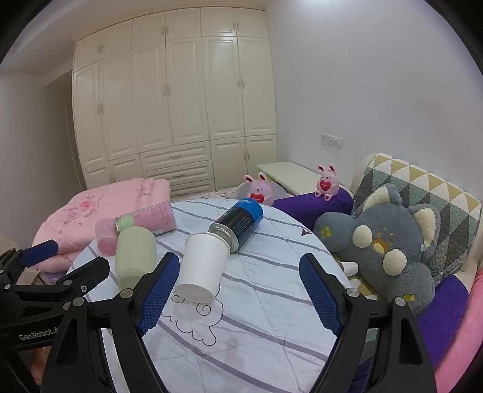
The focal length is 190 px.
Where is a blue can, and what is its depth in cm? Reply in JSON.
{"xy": [238, 223], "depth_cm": 32.7}
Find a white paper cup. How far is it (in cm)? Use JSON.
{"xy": [207, 251], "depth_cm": 25.4}
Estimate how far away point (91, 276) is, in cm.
9.5
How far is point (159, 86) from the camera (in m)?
1.509
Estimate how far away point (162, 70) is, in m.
1.435
